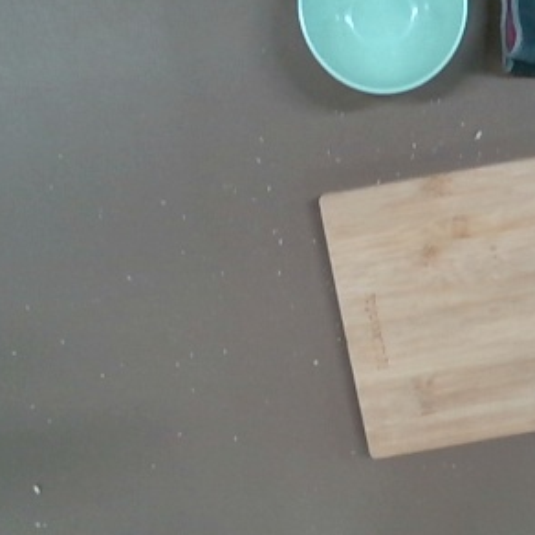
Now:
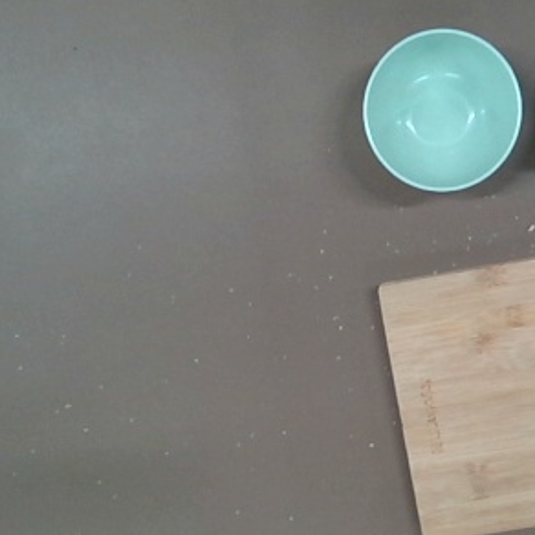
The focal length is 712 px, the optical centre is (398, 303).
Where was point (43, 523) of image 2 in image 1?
out of view
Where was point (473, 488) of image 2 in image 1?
[420, 403]
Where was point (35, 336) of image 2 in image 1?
out of view
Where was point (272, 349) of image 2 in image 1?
[208, 264]
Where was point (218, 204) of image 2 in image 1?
[145, 109]
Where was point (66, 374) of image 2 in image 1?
out of view
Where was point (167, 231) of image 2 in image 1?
[90, 139]
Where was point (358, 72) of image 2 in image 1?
out of view
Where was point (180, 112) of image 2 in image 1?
[97, 6]
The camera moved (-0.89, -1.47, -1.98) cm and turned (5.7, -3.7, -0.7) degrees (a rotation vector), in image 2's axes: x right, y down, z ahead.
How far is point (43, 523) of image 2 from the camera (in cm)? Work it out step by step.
In image 1: out of view, so can't triangulate
Depth by eye: about 65.7 cm
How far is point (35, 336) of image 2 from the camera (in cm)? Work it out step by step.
In image 1: out of view, so can't triangulate
Depth by eye: about 62.6 cm
